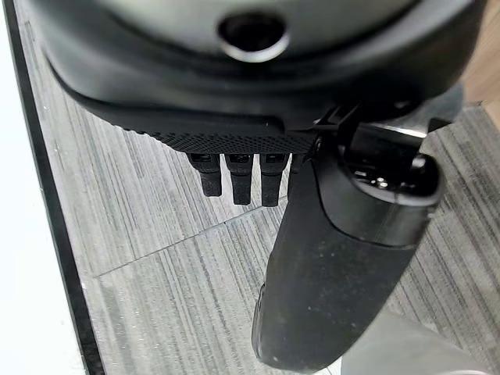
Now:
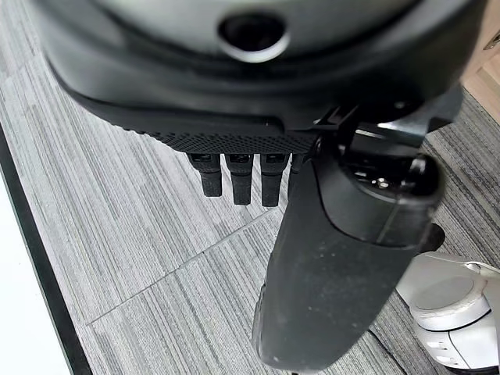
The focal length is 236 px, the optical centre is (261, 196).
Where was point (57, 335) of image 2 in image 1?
[63, 282]
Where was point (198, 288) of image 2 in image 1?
[215, 256]
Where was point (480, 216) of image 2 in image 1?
[483, 226]
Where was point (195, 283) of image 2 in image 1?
[213, 251]
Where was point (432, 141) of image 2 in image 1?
[452, 154]
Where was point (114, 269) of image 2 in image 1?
[131, 226]
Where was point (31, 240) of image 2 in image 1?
[46, 185]
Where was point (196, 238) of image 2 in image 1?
[219, 208]
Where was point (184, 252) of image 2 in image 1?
[206, 220]
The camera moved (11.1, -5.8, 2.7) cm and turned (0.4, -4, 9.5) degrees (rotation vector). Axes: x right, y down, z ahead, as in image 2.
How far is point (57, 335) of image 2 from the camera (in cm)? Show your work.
In image 1: (63, 282)
Lens distortion: small
Without the rotation = (63, 282) rotated by (-0.4, 4, -9.5) degrees = (105, 308)
Shift in x = 105 - 57 = 48 px
Pixels from centre = 105 - 261 = -156 px
Depth = (focal length * move right - pixels from centre * move ahead) / shift = (236 * 11.1 - (-156) * 2.7) / 48 = (2619.6 - (-421.2)) / 48 = 3040.8 / 48 = 63.4 cm
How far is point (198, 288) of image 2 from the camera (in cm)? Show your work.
In image 1: (215, 256)
Lens distortion: small
Without the rotation = (215, 256) rotated by (-0.4, 4, -9.5) degrees = (242, 263)
Shift in x = 242 - 198 = 44 px
Pixels from centre = 242 - 261 = -19 px
Depth = (focal length * move right - pixels from centre * move ahead) / shift = (236 * 11.1 - (-19) * 2.7) / 44 = (2619.6 - (-51.3)) / 44 = 2670.9 / 44 = 60.7 cm
